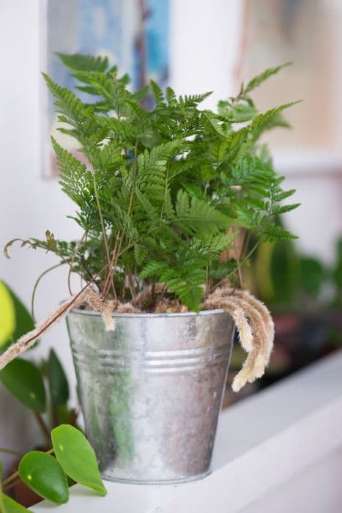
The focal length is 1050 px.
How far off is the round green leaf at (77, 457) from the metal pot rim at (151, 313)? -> 12.5 centimetres.
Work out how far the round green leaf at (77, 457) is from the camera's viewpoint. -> 77.7 centimetres.
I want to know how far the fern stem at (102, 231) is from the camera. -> 79.1 centimetres.
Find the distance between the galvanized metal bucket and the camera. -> 81.3 centimetres.
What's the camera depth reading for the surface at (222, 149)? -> 80.5 centimetres.
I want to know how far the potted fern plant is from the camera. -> 77.9 centimetres.
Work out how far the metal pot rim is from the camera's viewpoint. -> 81.6 centimetres.
